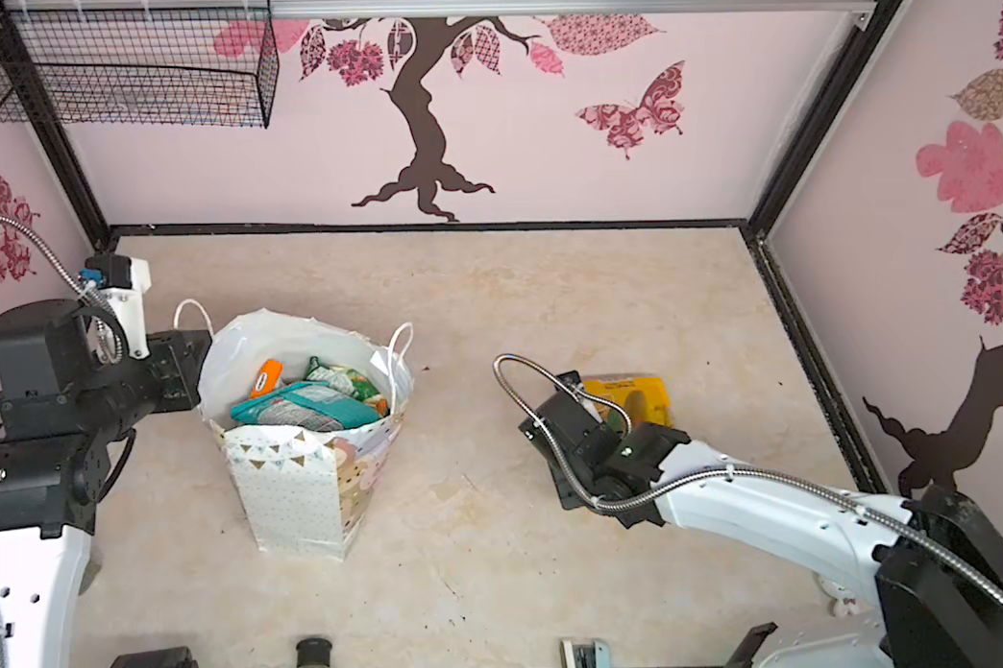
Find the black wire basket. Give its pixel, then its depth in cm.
(67, 66), 122.8 cm
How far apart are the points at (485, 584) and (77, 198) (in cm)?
88.1
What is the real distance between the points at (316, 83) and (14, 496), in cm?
77.3
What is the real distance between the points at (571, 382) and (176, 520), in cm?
53.6
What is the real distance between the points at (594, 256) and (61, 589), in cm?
96.6
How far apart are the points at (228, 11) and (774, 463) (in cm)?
96.2
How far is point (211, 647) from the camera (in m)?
0.81
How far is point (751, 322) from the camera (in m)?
1.11
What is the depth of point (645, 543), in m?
0.88
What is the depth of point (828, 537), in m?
0.48
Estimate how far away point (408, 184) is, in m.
1.21
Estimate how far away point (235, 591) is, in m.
0.85
